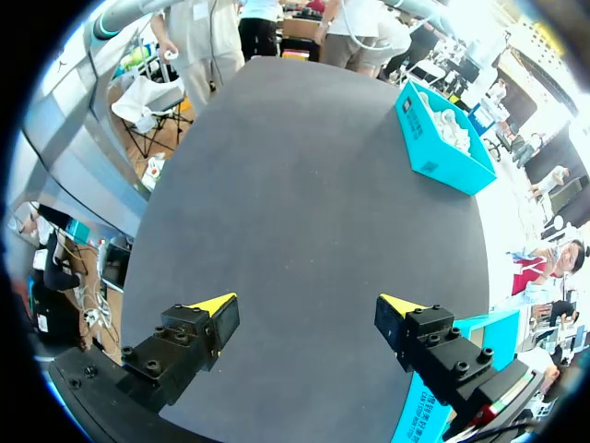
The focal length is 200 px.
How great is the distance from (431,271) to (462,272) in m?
0.131

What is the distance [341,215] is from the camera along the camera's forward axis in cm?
39.4

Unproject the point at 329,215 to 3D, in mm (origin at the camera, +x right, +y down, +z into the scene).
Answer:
(42, -23, 389)

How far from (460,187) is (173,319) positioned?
724 millimetres

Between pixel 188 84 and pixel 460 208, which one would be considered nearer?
pixel 460 208

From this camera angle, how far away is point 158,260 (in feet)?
0.976

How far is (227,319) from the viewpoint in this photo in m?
0.093

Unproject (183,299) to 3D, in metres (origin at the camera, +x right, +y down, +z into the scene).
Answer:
(-0.228, 0.133, 0.285)

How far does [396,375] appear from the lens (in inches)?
11.32

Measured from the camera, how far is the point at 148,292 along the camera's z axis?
0.271 m

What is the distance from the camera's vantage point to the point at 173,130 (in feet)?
4.257

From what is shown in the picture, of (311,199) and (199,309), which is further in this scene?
(311,199)

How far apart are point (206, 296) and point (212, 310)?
0.867 feet

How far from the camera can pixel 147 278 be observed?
27.9cm

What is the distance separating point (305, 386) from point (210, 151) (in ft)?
1.777

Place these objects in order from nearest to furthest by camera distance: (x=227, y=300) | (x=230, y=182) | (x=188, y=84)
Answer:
(x=227, y=300), (x=230, y=182), (x=188, y=84)

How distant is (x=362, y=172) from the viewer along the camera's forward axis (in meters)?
0.445

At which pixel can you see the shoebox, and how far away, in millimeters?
[442,138], 359 millimeters
